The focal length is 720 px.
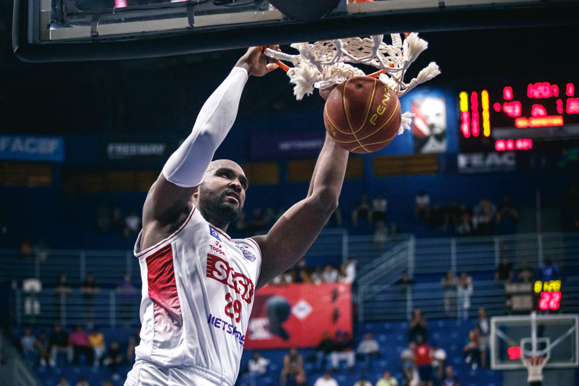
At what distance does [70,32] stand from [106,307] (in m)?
15.2

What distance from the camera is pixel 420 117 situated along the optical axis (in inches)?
683

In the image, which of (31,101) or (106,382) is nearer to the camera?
(106,382)

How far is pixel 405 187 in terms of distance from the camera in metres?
21.2

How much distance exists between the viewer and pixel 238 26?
294 cm

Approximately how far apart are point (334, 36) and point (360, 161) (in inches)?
746

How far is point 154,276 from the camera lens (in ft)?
10.00

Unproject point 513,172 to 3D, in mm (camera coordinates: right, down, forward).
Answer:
(6029, -560, 19375)

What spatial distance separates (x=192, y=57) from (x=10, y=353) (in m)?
10.3

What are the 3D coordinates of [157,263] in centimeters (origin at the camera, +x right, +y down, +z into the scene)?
(-56, 30, 304)

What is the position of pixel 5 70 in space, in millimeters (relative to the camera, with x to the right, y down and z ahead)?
(-8371, -3618, 21250)

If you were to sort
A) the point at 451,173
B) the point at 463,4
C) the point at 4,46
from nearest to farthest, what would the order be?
1. the point at 463,4
2. the point at 451,173
3. the point at 4,46

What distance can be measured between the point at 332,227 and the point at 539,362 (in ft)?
30.0

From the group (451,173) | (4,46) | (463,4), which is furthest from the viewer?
(4,46)

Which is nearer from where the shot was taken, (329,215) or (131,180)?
(329,215)

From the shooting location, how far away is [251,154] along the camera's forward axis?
71.5 ft

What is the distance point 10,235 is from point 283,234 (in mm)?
18266

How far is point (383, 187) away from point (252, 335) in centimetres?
753

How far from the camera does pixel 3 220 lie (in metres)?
19.3

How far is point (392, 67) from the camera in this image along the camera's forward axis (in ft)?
11.9

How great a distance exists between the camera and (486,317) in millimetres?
15766

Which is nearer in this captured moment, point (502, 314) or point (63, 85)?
point (502, 314)

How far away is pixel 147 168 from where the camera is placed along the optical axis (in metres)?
22.1
